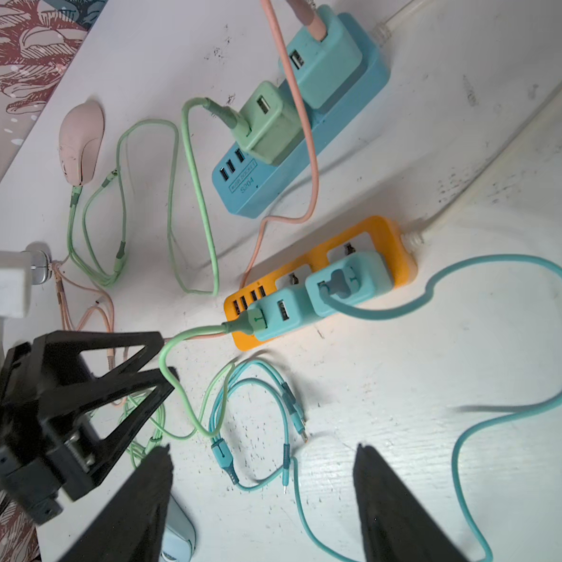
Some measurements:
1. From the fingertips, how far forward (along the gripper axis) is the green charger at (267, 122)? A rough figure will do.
Around 17 cm.
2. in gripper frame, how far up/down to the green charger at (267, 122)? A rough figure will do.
Up: 8 cm.
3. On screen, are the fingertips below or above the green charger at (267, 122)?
Below.
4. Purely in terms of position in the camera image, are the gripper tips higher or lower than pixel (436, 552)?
Higher.
